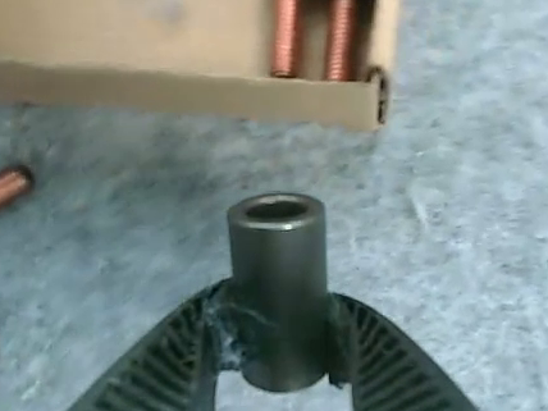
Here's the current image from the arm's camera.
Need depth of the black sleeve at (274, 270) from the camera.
approx. 10.4 cm
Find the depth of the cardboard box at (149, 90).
approx. 15.8 cm
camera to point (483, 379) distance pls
approx. 16.5 cm
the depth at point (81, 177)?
approx. 19.2 cm
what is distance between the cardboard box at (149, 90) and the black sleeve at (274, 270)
approx. 7.6 cm
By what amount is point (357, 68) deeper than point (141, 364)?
approx. 7.4 cm
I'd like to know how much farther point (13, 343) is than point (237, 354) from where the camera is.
approx. 7.9 cm
